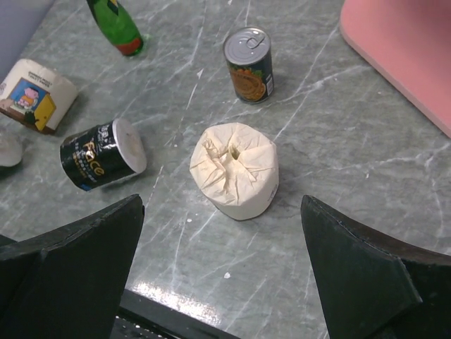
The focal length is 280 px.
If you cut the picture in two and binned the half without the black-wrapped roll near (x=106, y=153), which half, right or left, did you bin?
right

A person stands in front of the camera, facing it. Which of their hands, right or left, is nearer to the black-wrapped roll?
right

